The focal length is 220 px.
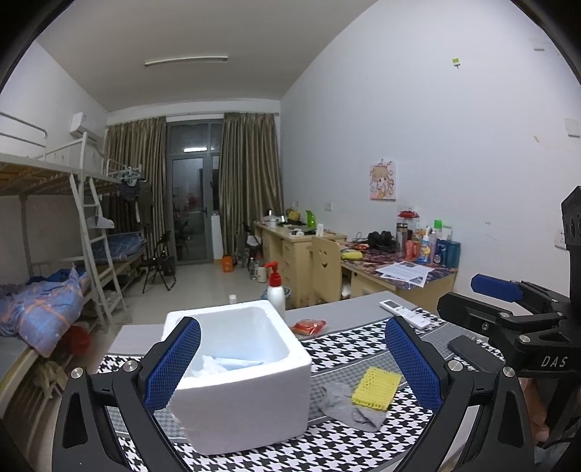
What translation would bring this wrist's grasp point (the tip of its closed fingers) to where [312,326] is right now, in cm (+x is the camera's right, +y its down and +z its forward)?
(4.9, 15.0, 40.9)

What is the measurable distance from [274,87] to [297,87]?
0.517 m

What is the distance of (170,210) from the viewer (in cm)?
349.7

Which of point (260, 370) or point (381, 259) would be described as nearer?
point (260, 370)

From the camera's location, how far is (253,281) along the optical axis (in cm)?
299.1

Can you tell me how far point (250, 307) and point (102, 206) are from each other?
4225 millimetres

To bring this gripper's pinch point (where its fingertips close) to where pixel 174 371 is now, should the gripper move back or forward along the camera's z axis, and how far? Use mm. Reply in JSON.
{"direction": "back", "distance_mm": 54}

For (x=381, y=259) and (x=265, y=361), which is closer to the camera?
(x=265, y=361)

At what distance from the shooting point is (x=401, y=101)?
122.3 cm

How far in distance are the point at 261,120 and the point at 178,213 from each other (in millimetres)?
2281

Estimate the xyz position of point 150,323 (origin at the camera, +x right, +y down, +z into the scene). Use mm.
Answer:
(-1394, 696, 1805)

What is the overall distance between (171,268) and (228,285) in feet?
3.620

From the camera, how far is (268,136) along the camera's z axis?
3.681 m

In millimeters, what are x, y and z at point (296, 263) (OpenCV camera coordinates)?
(39, 94, 2007)

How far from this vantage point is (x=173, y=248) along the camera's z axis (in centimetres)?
364.7

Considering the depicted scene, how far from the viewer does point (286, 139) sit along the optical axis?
3535mm

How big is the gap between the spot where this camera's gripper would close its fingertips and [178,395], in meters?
0.160

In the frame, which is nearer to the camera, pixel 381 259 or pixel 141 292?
pixel 381 259

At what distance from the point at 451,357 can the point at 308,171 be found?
9.290ft

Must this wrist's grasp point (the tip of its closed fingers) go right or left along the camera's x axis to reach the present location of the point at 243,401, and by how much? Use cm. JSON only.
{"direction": "left", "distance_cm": 5.2}

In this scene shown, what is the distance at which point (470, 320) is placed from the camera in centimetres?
9.5

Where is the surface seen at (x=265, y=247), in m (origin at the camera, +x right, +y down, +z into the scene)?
(-0.363, -0.075, 3.055)

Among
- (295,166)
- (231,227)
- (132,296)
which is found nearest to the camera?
(132,296)

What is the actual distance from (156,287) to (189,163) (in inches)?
87.28

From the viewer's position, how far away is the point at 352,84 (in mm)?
1674

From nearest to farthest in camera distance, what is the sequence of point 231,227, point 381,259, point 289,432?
point 289,432, point 381,259, point 231,227

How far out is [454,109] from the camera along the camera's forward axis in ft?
2.797
